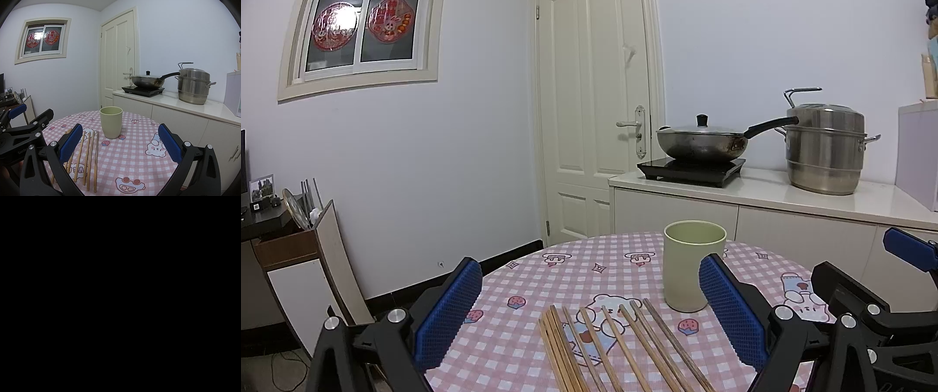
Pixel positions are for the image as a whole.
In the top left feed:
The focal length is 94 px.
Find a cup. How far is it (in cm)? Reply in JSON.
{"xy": [111, 122], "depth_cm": 28.7}
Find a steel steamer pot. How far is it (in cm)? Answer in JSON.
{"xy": [193, 87], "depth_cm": 46.5}
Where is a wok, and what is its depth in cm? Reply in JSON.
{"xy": [147, 81], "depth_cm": 70.5}
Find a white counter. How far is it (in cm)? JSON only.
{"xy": [188, 104], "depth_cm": 49.5}
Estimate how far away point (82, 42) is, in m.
1.427
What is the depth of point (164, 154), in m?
0.221
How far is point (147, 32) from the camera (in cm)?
91.8
